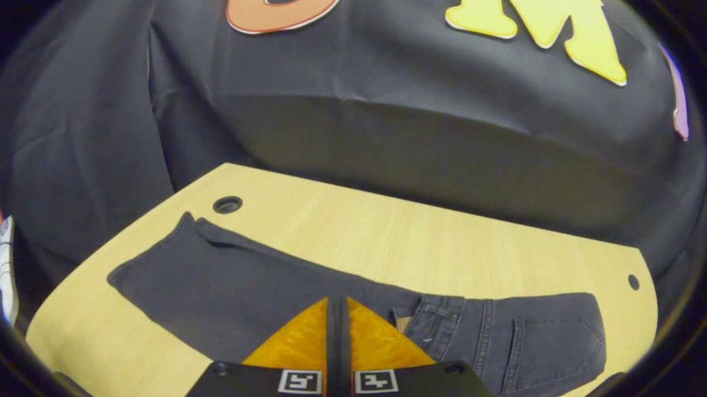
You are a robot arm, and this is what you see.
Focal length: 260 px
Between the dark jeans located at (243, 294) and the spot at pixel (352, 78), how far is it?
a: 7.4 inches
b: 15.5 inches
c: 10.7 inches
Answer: b
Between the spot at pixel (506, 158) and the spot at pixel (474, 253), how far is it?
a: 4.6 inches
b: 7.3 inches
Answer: b
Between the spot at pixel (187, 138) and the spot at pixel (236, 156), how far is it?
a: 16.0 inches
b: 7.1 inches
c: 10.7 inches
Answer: b
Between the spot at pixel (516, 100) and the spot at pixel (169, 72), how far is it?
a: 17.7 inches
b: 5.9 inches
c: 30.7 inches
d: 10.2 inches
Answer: c
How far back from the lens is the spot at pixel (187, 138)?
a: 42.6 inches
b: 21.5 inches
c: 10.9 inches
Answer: b
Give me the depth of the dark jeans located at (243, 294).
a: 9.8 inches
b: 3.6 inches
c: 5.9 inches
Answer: a
